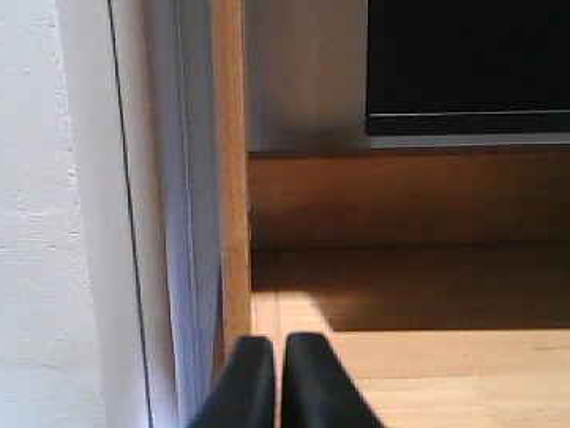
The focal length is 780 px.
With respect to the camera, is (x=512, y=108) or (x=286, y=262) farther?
(x=286, y=262)

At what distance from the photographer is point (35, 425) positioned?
44.6 centimetres

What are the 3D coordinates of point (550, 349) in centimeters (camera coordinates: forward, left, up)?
(51.6, -17.1, -8.8)

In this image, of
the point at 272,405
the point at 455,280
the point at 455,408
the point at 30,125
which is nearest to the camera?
the point at 272,405

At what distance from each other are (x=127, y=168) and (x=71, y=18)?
0.434ft

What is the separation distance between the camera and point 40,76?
364 mm

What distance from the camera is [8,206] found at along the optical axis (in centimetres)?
38.8

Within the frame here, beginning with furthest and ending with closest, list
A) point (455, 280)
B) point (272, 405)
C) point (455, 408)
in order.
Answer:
point (455, 280) > point (455, 408) > point (272, 405)

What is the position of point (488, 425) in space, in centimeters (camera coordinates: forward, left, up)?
(45.0, -11.4, -11.9)

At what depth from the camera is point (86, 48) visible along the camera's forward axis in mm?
396

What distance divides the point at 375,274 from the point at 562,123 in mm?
213

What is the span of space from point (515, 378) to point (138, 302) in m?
0.240

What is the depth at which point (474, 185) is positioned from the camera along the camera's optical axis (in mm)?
628

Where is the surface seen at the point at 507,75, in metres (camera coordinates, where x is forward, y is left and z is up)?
(0.426, -0.120, 0.075)

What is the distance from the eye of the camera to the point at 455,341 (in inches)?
20.67

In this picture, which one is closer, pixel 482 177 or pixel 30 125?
pixel 30 125

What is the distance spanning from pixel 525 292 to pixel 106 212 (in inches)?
12.42

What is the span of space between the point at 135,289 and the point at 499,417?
23.1 centimetres

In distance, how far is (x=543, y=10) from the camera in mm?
415

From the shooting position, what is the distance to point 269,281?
1.970 feet

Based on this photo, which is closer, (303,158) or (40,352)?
(40,352)

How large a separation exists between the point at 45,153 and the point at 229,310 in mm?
119

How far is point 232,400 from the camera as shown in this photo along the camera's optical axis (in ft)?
0.314
